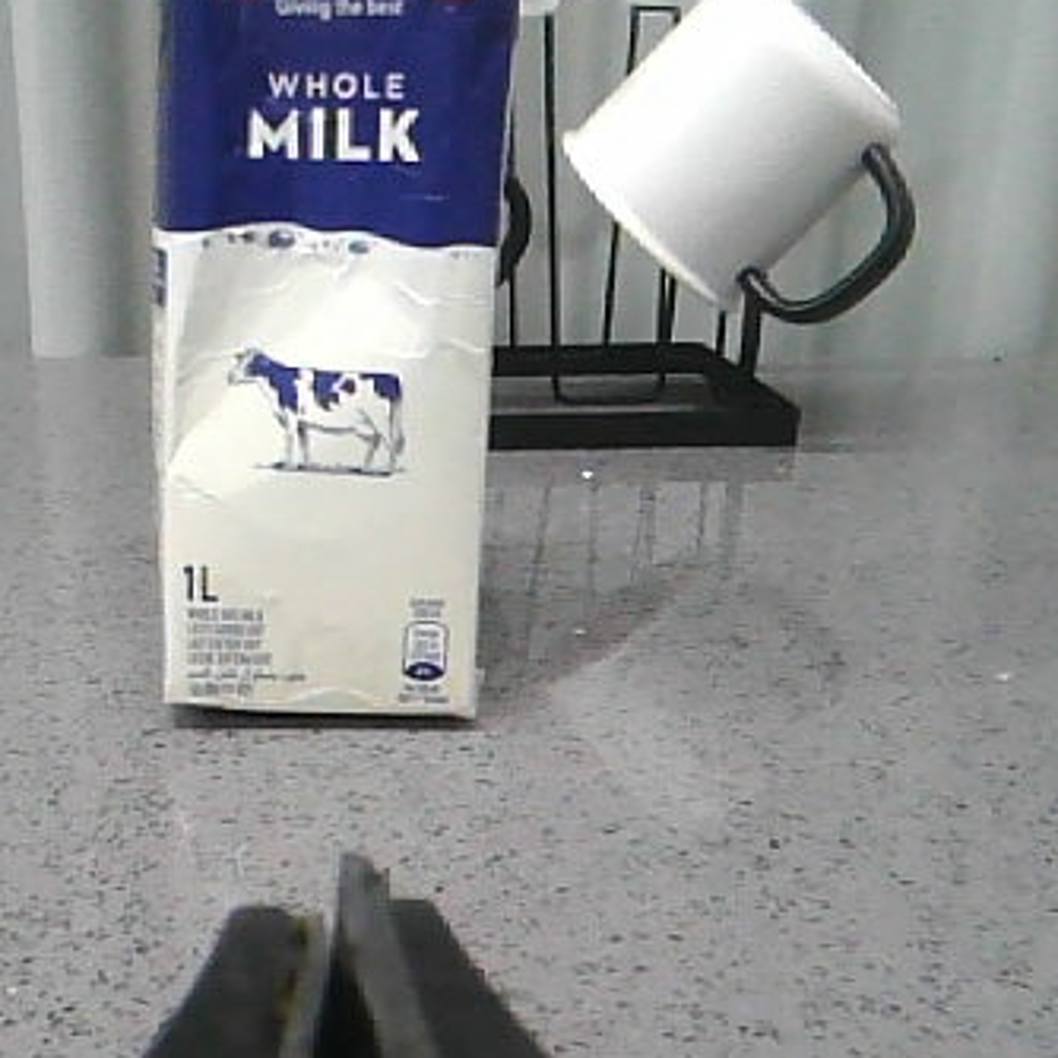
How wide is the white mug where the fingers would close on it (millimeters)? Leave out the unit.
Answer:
111
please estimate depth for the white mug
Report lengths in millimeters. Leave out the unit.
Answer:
524
